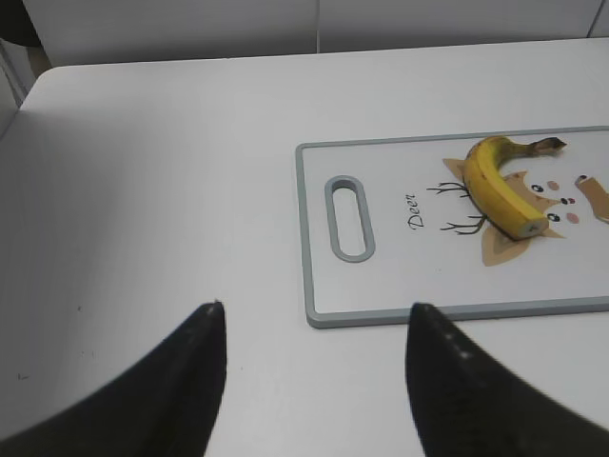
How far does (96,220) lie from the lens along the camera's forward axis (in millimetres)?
474

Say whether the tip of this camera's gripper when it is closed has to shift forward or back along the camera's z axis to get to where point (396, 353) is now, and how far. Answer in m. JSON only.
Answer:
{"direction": "forward", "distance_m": 0.250}

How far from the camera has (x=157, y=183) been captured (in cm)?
50.7

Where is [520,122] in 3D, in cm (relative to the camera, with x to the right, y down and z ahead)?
(25.3, -10.9, 55.6)

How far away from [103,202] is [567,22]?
2.211 ft

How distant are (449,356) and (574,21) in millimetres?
755

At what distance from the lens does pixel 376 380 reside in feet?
1.167

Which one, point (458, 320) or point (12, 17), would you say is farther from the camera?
point (12, 17)

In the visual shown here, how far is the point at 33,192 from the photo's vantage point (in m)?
0.503

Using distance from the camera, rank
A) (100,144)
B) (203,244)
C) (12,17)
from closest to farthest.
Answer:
(203,244) < (100,144) < (12,17)

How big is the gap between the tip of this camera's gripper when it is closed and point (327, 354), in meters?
0.263

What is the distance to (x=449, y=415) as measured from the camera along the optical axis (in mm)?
89

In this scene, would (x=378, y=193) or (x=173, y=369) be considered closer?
(x=173, y=369)

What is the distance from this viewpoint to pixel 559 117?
55.9 centimetres

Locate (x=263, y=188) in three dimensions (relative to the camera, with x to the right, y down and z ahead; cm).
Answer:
(-4.7, -2.8, 49.7)

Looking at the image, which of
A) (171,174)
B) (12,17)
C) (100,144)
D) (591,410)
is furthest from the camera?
(12,17)

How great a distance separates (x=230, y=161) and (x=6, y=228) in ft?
0.766

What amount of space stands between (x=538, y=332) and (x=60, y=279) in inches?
16.29

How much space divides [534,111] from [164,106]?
45.9cm

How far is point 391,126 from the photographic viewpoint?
1.836ft

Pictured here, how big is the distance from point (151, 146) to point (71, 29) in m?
0.260

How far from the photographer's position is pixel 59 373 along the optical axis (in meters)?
0.368

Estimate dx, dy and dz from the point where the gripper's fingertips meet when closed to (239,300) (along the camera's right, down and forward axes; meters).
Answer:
(-0.061, 0.042, 0.286)

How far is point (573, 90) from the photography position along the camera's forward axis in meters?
0.594

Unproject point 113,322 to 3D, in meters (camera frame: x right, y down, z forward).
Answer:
(-0.163, 0.091, 0.396)

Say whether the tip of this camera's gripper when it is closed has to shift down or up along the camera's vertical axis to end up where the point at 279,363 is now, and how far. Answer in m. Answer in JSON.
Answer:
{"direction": "down", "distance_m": 0.084}
